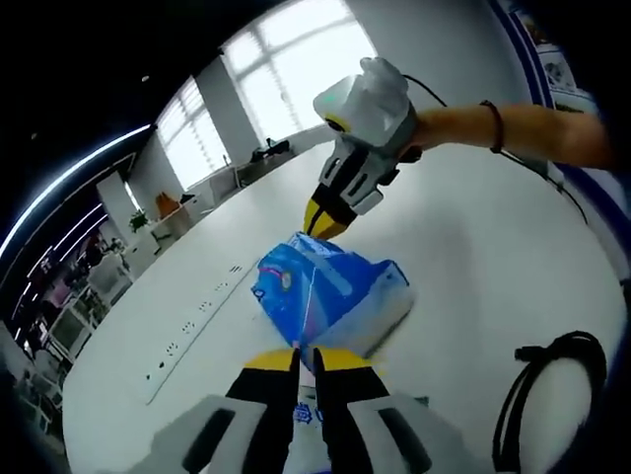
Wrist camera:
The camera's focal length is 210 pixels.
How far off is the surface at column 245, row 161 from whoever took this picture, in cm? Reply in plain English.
The estimated depth of the surface at column 245, row 161 from the camera is 287.9 cm.
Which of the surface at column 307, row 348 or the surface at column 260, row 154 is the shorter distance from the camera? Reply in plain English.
Comparing how far the surface at column 307, row 348 and the surface at column 260, row 154 are from the camera, the nearer is the surface at column 307, row 348.
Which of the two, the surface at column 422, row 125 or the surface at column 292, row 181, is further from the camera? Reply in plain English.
Comparing the surface at column 422, row 125 with the surface at column 292, row 181, the object at greater depth is the surface at column 292, row 181.
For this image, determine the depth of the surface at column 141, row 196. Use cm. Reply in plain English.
Relative to the camera, the surface at column 141, row 196 sits at a depth of 445.5 cm.
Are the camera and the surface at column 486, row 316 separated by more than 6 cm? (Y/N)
Y
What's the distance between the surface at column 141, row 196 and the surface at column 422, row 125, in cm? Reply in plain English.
The surface at column 141, row 196 and the surface at column 422, row 125 sit about 682.3 cm from each other.
